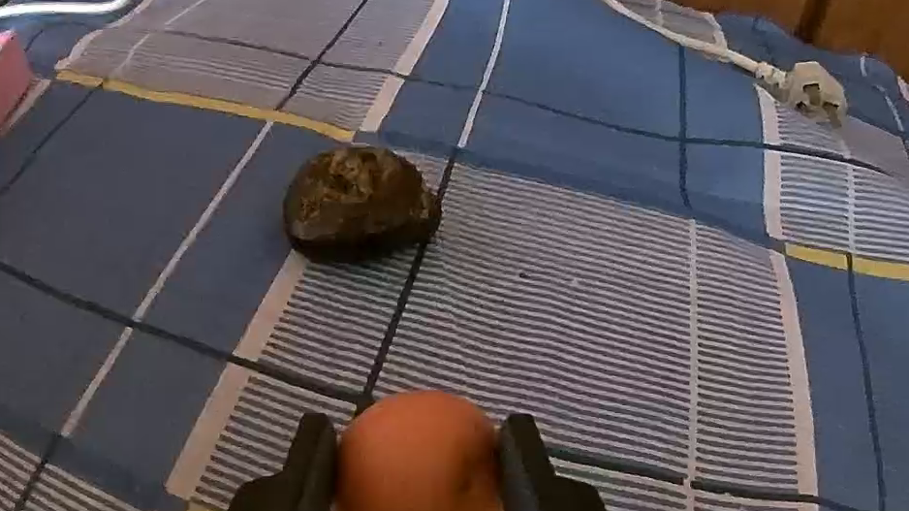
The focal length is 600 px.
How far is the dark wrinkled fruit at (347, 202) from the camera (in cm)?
18.8
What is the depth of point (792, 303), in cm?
18.7
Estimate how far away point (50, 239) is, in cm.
18.6
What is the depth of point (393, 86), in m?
0.254
